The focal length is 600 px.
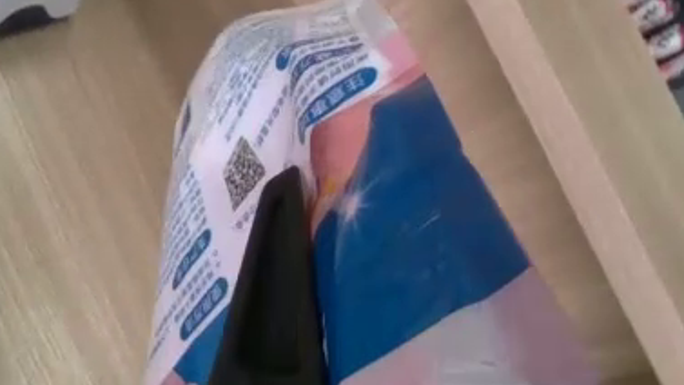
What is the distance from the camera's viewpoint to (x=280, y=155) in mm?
119

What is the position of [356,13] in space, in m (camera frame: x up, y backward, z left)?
(0.035, -0.119, -0.002)

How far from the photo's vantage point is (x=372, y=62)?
0.343ft

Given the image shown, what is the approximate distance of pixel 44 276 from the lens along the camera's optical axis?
1.140ft

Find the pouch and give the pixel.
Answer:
[414,266]

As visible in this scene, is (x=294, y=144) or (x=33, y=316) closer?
(x=294, y=144)

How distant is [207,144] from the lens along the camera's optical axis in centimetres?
14.4

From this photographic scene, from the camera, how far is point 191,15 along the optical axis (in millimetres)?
528

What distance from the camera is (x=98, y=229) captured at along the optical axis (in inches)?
15.19

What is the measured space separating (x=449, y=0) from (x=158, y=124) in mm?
255

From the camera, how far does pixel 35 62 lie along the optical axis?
0.399 metres

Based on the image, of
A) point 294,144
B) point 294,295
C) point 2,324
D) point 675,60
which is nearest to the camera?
point 294,295

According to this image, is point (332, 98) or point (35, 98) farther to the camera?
point (35, 98)

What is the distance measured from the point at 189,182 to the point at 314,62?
0.171 feet

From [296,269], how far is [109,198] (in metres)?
0.351

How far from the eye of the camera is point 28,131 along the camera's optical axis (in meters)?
0.375

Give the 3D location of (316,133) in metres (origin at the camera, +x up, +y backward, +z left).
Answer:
(0.010, -0.102, 0.005)

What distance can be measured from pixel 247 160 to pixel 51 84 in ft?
1.104
